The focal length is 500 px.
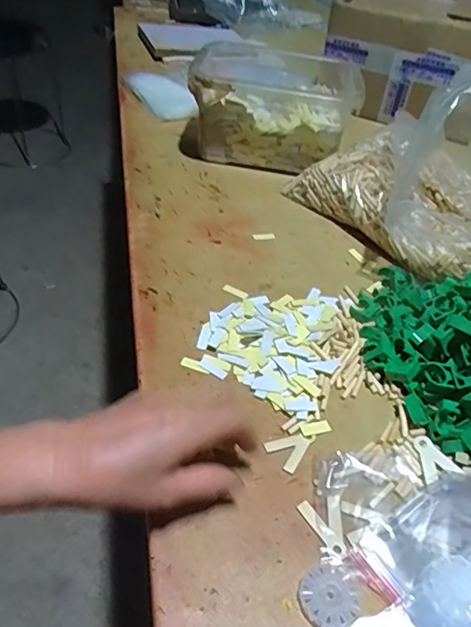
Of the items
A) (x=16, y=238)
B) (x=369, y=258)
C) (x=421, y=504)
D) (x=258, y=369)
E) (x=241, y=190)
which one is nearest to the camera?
(x=421, y=504)

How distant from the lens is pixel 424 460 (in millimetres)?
397

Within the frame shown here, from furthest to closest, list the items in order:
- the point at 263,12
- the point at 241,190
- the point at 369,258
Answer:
the point at 263,12, the point at 241,190, the point at 369,258

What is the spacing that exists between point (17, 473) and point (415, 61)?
861 mm

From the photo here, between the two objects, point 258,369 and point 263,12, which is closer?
point 258,369

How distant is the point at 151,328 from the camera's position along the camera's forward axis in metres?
0.478

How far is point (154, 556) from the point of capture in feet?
1.086

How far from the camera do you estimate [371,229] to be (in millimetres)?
611

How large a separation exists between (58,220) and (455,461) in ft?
5.227

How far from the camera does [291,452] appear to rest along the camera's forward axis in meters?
0.402

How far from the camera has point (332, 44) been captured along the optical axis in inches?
34.23

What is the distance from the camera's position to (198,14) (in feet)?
4.031

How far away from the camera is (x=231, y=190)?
687mm

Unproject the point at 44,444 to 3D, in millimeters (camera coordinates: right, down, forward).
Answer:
(-114, 78, 298)

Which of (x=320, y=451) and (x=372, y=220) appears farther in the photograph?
(x=372, y=220)

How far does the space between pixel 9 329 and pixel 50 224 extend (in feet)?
1.672

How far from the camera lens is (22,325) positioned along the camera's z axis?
1338 millimetres

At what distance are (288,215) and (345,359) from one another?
257mm

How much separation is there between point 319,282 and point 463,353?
0.168m

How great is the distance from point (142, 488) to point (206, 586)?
8.2cm

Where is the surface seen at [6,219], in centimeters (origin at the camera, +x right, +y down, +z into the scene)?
(-73.6, -30.3, 160.7)

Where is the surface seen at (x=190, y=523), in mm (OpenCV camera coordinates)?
(-32, 148, 352)
